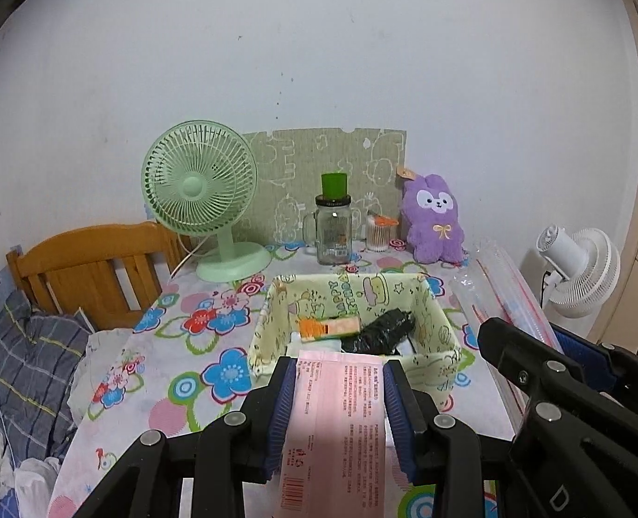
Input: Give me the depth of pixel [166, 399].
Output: approx. 29.8 cm
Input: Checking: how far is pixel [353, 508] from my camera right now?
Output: approx. 7.1 cm
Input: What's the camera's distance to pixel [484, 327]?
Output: approx. 10.4 cm
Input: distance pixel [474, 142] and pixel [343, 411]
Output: approx. 75.0 cm
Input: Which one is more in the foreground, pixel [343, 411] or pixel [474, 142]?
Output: pixel [343, 411]
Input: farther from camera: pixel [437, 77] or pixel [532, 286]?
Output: pixel [532, 286]
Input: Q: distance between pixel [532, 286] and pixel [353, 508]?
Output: approx. 103.2 cm
